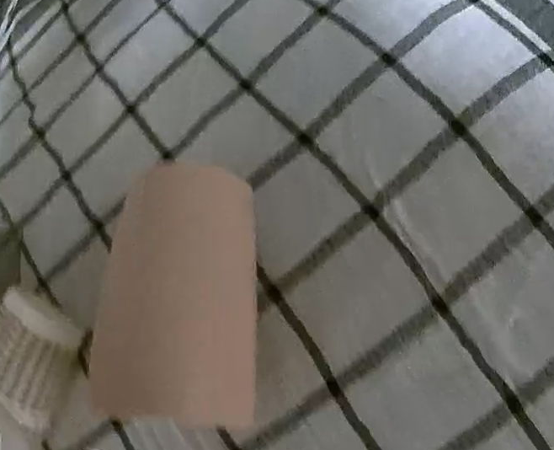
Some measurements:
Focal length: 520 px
Which sits further from the lens, point (83, 238) or the cloth @ (489, 275)?
A: the cloth @ (489, 275)
B: point (83, 238)
B: point (83, 238)

depth check: point (406, 309) vs point (201, 73), which is farther
A: point (406, 309)
B: point (201, 73)
B: point (201, 73)

the depth at point (332, 243)?
A: 0.241m
B: 0.376m
A: 0.241m

How far away from the viewer does point (170, 138) sit?
A: 0.299m
B: 0.117m
C: 0.187m
D: 0.073m
A: 0.299m

Where along the depth axis is point (338, 93), counting from the camera?
A: 0.993m
B: 0.637m
C: 0.408m
D: 0.262m
D: 0.262m

What's the distance from my viewpoint to point (73, 402)?
A: 0.500m
B: 0.280m
C: 0.157m
B: 0.280m

What's the spatial distance between point (73, 402) and the cloth @ (489, 275)?
A: 0.240m
B: 0.118m
C: 0.487m
D: 0.987m
A: 0.240m

In the actual world, point (170, 138) is how far from point (83, 238)?
A: 0.038m
B: 0.081m
B: 0.081m

